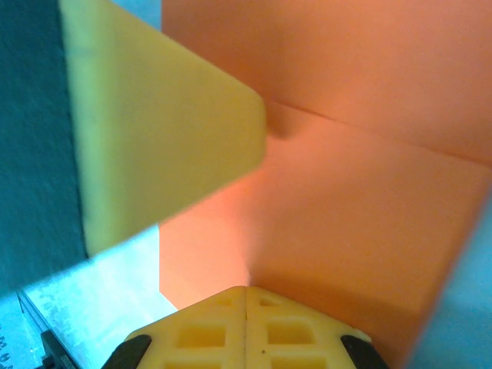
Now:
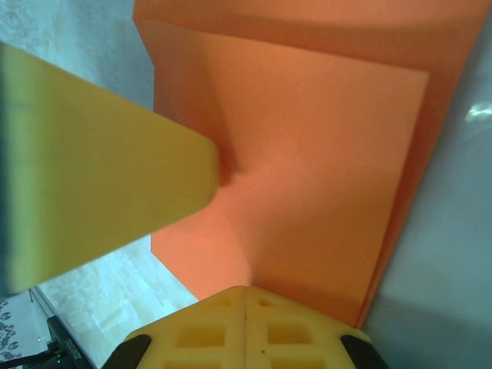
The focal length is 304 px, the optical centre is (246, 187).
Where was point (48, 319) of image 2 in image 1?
[42, 333]
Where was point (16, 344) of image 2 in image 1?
[7, 355]
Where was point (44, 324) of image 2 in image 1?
[37, 337]
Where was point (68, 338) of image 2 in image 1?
[64, 354]
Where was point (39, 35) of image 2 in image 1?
hidden
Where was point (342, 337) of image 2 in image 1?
on the gripper
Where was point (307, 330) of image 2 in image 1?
on the gripper
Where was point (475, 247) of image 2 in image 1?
out of view
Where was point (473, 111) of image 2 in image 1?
out of view
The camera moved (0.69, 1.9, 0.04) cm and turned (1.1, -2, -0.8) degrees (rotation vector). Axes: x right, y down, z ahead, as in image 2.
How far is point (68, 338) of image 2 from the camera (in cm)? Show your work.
In image 1: (64, 354)
Lens distortion: small
Without the rotation = (64, 354) rotated by (-1.1, 2, 0.8) degrees = (74, 356)
Shift in y = 356 - 338 = 18 px
Pixels from centre = 356 - 187 = 169 px
Depth = (focal length * move down - pixels from centre * move ahead) / shift = (304 * 1.9 - 169 * 0.04) / 18 = (577.6 - 6.76) / 18 = 570.84 / 18 = 31.7 cm
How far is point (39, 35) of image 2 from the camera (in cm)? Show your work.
In image 1: hidden, so can't triangulate
Estimated depth: about 19.7 cm
